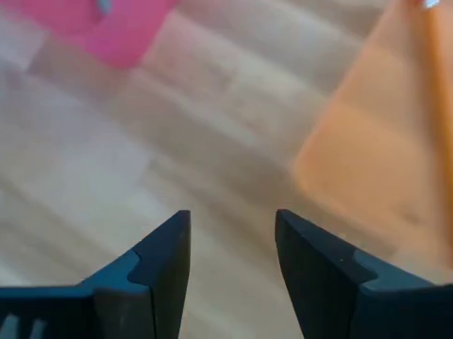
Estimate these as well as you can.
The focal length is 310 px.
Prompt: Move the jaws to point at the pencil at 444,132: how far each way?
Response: 14.3 cm right, then 1.0 cm up

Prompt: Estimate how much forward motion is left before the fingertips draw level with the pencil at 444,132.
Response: ~9.9 cm

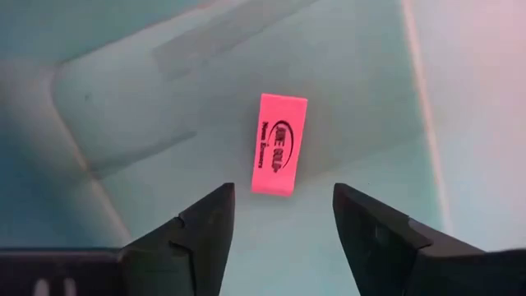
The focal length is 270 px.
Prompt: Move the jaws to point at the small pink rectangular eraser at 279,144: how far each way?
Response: 0.3 cm left, then 1.7 cm up

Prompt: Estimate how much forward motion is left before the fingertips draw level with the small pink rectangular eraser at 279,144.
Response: ~1.8 cm

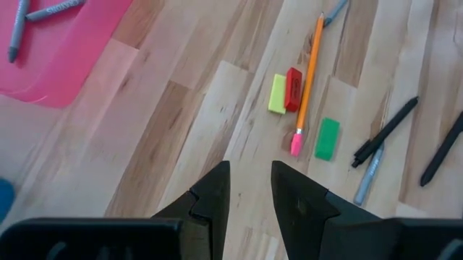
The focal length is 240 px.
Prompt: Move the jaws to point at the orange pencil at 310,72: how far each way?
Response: 8.6 cm right, then 2.6 cm up

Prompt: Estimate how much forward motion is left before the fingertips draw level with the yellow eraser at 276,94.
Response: ~18.2 cm

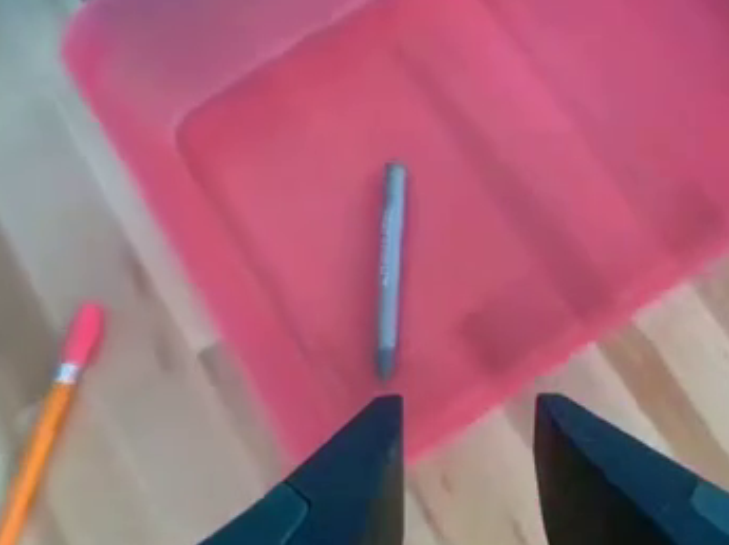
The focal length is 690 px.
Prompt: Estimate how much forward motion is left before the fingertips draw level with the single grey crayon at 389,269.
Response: ~15.9 cm

